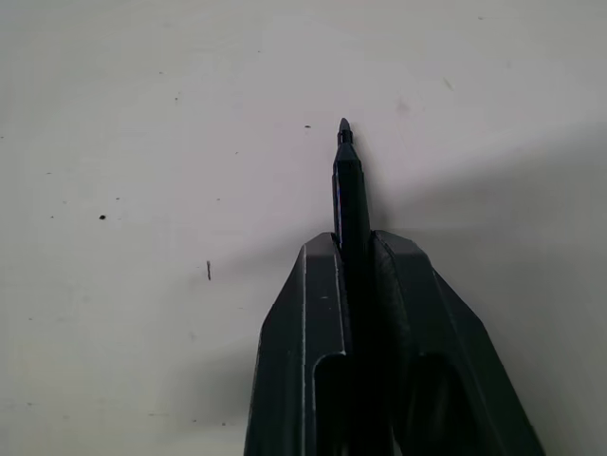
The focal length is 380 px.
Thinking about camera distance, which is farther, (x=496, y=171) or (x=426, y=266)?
(x=496, y=171)

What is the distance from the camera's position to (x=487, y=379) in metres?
0.06

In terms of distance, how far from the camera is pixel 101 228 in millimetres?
114

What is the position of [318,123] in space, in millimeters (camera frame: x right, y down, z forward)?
(6, -32, 114)

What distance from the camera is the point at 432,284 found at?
0.07 meters

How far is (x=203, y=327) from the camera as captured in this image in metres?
0.10

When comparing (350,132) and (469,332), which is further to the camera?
(350,132)

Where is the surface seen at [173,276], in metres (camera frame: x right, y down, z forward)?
(-0.035, 0.014, 0.105)

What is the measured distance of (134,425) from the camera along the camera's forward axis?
91mm

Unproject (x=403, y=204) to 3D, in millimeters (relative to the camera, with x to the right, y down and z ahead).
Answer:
(29, -6, 102)

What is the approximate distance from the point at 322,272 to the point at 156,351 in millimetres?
55

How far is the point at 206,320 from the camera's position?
0.327 ft

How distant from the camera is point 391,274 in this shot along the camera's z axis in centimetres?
7.2

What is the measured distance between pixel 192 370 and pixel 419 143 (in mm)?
88

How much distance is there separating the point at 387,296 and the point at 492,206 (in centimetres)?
4.6

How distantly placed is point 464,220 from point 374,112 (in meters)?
0.04

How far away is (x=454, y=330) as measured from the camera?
0.06 metres

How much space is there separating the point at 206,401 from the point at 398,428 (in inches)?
1.90

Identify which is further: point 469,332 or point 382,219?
point 382,219

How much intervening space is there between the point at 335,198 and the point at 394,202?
0.060 feet

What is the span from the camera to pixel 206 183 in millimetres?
113
